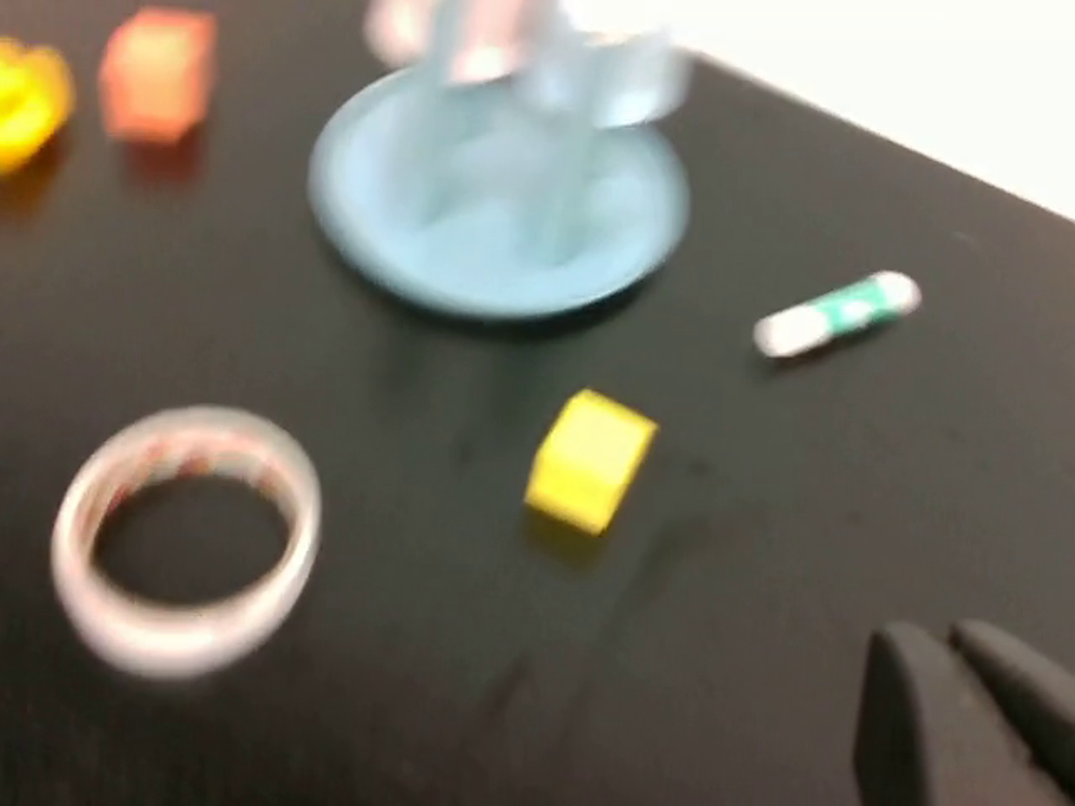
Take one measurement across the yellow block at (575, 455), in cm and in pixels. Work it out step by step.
Physical size ≈ 3.4 cm
Edges: (544, 440), (628, 482)
Size in pixels = √((628 - 544)² + (482 - 440)²) = 94 px
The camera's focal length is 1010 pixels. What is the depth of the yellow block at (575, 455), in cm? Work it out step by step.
Distance from the camera = focal length · physical size / size in pixels = 1010 · 3.4 / 94 = 36.5 cm
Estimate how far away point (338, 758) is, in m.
0.325
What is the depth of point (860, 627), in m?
0.382
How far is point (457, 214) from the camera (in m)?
0.466
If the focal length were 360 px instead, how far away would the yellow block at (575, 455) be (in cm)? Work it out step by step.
Distance from the camera = focal length · physical size / size in pixels = 360 · 3.4 / 94 = 13.0 cm
